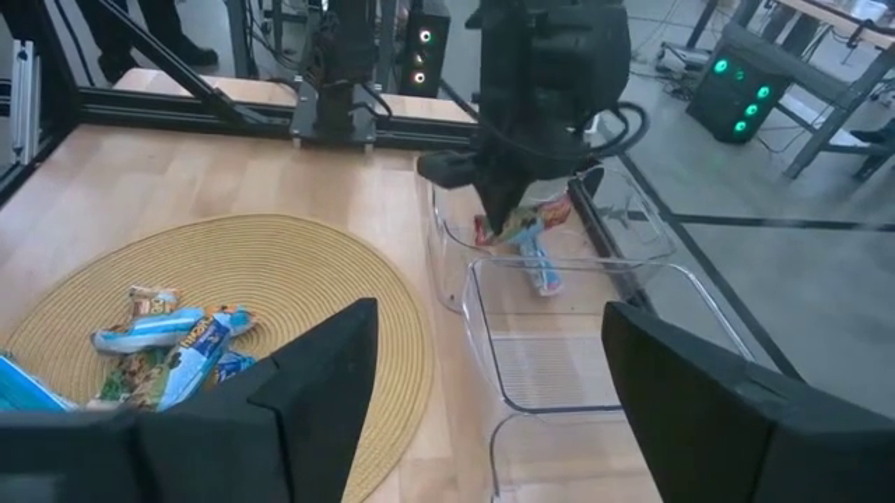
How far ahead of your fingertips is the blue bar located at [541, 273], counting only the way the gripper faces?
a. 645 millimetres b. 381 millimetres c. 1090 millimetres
b
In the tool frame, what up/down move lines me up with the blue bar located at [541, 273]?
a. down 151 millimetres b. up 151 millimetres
a
